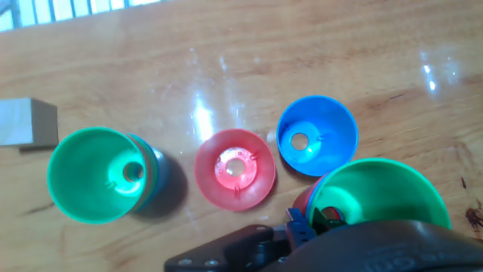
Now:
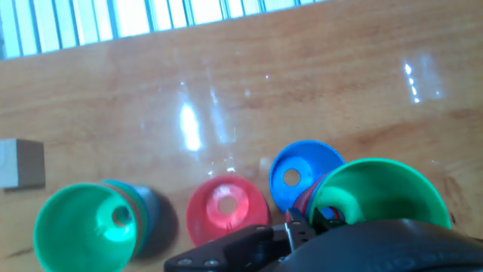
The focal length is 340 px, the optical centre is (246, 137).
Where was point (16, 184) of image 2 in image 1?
[31, 141]
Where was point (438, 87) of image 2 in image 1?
[449, 53]
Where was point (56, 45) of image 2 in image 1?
[69, 14]
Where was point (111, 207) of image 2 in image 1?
[122, 163]
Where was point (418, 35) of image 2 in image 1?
[428, 1]
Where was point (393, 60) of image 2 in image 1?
[404, 26]
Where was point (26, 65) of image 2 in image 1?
[40, 33]
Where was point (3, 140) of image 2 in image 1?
[18, 99]
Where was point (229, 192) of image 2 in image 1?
[237, 155]
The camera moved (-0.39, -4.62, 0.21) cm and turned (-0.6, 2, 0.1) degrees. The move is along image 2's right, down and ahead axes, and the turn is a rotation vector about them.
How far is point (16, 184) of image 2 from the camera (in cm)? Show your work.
In image 1: (31, 141)
Lens distortion: small
Without the rotation = (31, 141) rotated by (0.6, -2, -0.1) degrees = (14, 138)
Disparity in y = 138 - 184 = -46 px
Pixels from centre = 138 - 137 = 1 px
Depth = (focal length * move down - pixels from centre * move ahead) / disparity = (340 * (-4.62) - 1 * 0.21) / (-46) = (-1570.8 - 0.21) / (-46) = -1571.01 / (-46) = 34.2 cm
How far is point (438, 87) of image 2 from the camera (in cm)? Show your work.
In image 1: (449, 53)
Lens distortion: small
Without the rotation = (449, 53) rotated by (0.6, -2, -0.1) degrees = (434, 51)
Disparity in y = 51 - 87 = -36 px
Pixels from centre = 51 - 137 = -86 px
Depth = (focal length * move down - pixels from centre * move ahead) / disparity = (340 * (-4.62) - (-86) * 0.21) / (-36) = (-1570.8 - (-18.06)) / (-36) = -1552.74 / (-36) = 43.1 cm
